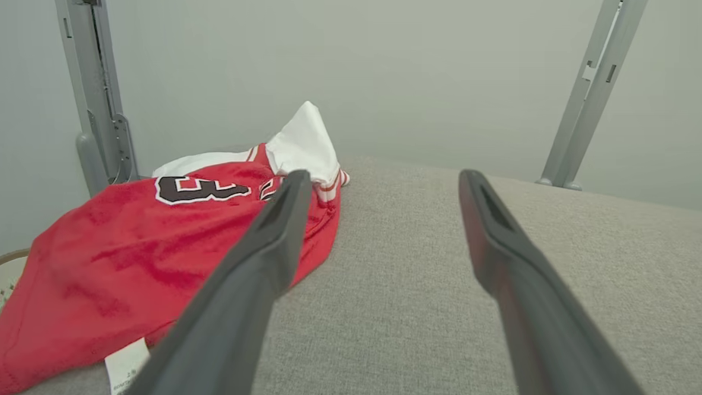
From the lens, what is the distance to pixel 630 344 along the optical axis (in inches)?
10.79

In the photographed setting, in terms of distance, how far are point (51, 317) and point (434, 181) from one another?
386 mm

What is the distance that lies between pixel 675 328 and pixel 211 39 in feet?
2.791

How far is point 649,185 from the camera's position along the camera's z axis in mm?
775

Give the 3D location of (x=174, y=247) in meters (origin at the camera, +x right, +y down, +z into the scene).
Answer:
(-0.130, 0.036, 0.284)

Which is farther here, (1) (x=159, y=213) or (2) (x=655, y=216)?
(2) (x=655, y=216)

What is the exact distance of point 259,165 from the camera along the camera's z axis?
399 millimetres

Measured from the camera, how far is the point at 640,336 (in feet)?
0.918

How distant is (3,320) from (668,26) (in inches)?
39.12

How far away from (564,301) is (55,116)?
847 millimetres

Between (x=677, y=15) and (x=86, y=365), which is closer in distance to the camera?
(x=86, y=365)

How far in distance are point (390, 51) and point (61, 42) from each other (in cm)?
60.5

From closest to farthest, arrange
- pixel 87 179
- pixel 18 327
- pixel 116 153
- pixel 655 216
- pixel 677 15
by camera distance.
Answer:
pixel 18 327 → pixel 655 216 → pixel 677 15 → pixel 87 179 → pixel 116 153

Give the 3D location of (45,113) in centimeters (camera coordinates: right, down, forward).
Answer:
(-53.3, -14.6, 64.7)

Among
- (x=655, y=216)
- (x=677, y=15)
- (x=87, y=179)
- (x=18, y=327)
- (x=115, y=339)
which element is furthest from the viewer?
(x=87, y=179)

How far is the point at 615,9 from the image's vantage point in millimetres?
616

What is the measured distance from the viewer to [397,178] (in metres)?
0.466

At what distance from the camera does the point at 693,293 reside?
32.2cm

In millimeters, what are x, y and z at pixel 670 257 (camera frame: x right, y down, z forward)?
(335, 64, 368)

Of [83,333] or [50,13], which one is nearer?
[83,333]

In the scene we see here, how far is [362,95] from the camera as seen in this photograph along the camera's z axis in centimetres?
77.6

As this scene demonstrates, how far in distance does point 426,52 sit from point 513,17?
17.5cm

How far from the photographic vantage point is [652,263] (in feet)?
1.168
